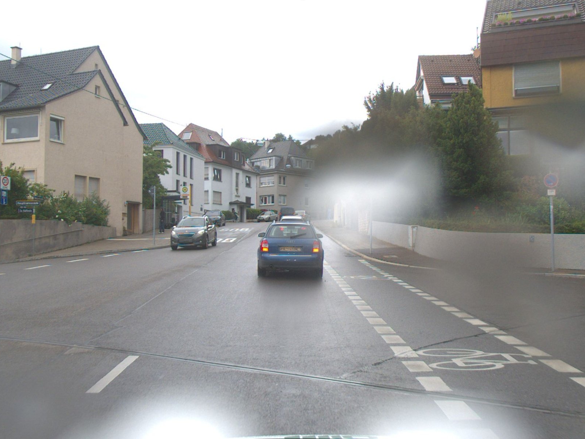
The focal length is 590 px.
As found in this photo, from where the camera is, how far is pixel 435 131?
75.9 ft

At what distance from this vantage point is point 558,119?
25.2m

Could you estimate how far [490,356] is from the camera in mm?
6658

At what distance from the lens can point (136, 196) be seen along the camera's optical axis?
43.2m

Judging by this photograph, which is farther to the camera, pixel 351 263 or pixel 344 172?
pixel 344 172

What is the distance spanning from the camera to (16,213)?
95.8ft

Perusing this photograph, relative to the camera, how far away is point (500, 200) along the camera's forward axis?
2271 centimetres

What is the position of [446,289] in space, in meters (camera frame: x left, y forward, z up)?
(-3.58, 13.66, -1.55)

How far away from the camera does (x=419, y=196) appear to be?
25.6 meters

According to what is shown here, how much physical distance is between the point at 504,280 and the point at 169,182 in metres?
50.0

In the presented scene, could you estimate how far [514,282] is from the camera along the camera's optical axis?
16198mm

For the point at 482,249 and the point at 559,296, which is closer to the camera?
the point at 559,296

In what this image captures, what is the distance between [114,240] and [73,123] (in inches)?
274

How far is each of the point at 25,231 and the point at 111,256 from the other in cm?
674

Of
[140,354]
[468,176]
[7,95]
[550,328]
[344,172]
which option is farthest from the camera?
[344,172]

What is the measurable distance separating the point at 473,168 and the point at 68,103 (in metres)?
23.6

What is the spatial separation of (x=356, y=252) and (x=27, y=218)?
647 inches

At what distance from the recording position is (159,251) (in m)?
27.7

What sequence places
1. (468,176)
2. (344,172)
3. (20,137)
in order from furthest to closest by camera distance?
(344,172) > (20,137) > (468,176)

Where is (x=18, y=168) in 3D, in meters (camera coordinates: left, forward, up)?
(15.34, 33.20, 2.72)

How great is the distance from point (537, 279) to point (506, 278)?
82 centimetres

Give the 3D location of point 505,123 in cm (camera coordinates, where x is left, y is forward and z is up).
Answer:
(-943, 2600, 404)

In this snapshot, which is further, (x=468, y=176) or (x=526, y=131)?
(x=526, y=131)
